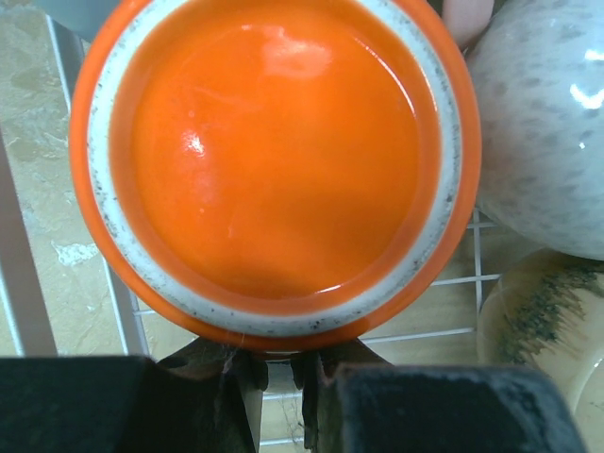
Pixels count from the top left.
Estimate the camera's range to the spot at pixel [539, 268].
Answer: 14.8 cm
Please report the distance between the lens and the spot at pixel [254, 80].
Answer: 7.4 cm
In terms of depth, which comes first from the camera: the spot at pixel [345, 219] or the spot at pixel [487, 100]?
Answer: the spot at pixel [345, 219]
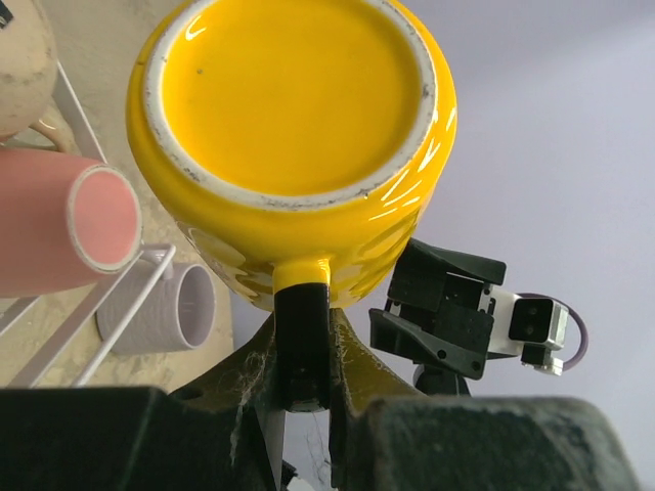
Estimate the camera's range to the spot at pixel [601, 185].
Answer: 65.8 cm
Please report the distance between the lens and the spot at pixel [233, 265].
Answer: 10.5 cm
In terms of depth, which comes first from the camera: the spot at pixel [389, 73] or the spot at pixel [494, 319]?
Answer: the spot at pixel [389, 73]
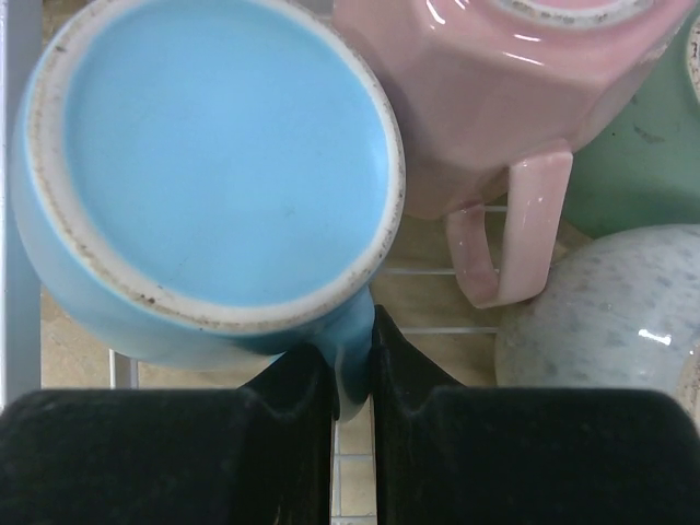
Estimate the camera's range to the spot at pixel [674, 329].
Answer: 10.3 cm
Please report the distance between the lens and the spot at pixel [307, 166].
Answer: 6.9 cm
In terms of depth, which comes first from the camera: the spot at pixel [619, 330] or the spot at pixel [171, 358]?
Answer: the spot at pixel [171, 358]
